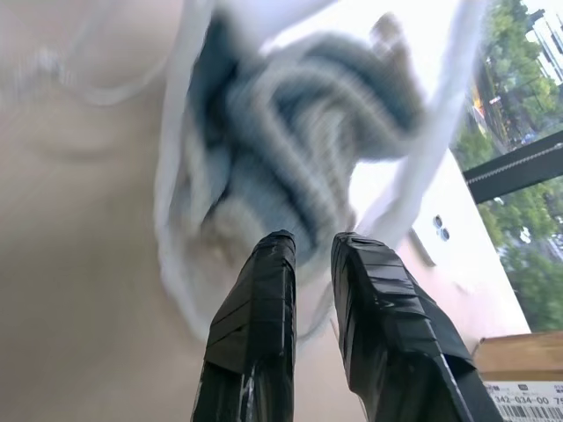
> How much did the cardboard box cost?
can't tell from the photo
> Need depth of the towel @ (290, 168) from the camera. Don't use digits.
Twelve centimetres
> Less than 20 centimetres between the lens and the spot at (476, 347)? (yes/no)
No
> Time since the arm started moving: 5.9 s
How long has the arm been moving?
The arm has been moving for 5.9 seconds.
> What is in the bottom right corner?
a cardboard box with a barcode label
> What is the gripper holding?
nothing that can be seen
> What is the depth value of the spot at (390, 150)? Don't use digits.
Fifteen centimetres
